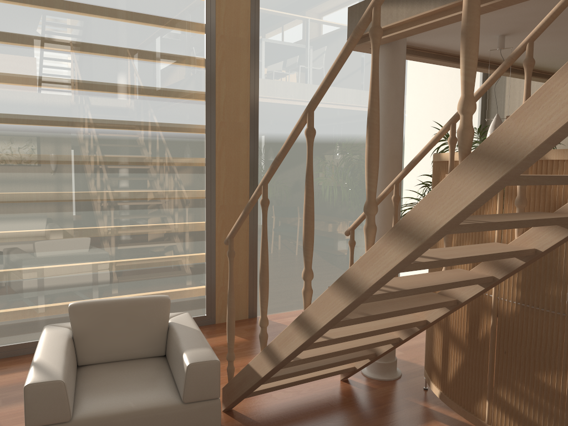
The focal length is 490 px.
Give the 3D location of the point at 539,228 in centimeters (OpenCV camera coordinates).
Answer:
(116, 7, 223)

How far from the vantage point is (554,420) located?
239 centimetres

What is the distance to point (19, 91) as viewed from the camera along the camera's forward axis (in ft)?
12.5

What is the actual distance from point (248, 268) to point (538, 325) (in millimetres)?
3006

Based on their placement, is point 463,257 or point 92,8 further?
point 92,8

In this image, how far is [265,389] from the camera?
306 centimetres

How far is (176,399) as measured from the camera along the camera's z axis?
96.4 inches

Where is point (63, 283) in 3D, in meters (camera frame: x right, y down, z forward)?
(-1.83, 0.58, 4.09)

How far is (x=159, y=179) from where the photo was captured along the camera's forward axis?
4424 millimetres

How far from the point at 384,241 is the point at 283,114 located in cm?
347

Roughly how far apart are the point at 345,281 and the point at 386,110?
1.86 metres

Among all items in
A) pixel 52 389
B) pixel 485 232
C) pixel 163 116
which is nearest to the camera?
pixel 52 389

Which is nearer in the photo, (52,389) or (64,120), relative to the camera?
(52,389)

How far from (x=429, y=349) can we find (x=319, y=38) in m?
3.39

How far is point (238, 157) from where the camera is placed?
4.80 m

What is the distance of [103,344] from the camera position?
2.84 m

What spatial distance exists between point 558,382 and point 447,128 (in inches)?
54.5

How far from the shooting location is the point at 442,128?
2.70 metres

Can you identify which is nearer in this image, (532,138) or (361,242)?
(532,138)

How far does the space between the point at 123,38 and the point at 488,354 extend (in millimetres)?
3658

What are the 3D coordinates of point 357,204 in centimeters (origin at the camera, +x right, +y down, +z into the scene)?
(84, -10, 563)

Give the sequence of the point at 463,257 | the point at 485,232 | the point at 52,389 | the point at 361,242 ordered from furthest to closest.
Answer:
the point at 361,242, the point at 485,232, the point at 52,389, the point at 463,257

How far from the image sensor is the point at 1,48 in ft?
12.2
